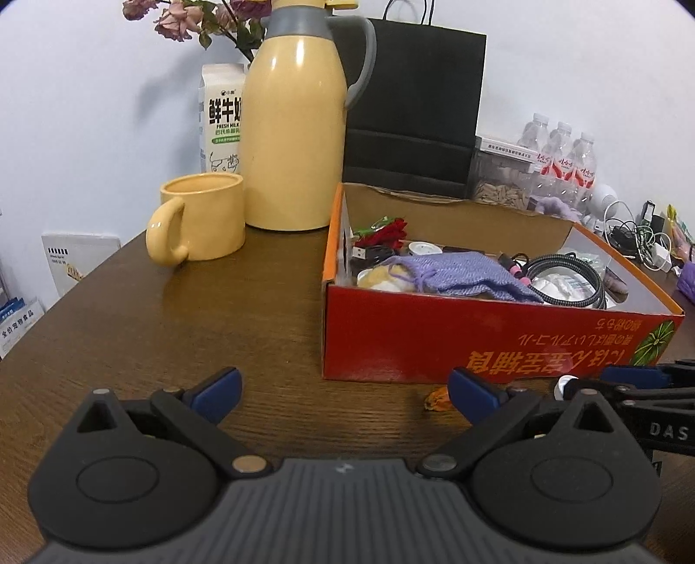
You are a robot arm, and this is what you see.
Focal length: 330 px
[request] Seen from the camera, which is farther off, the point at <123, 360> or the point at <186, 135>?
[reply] the point at <186, 135>
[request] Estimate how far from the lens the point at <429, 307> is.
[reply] 6.5 inches
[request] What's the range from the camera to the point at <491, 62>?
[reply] 18.5 inches
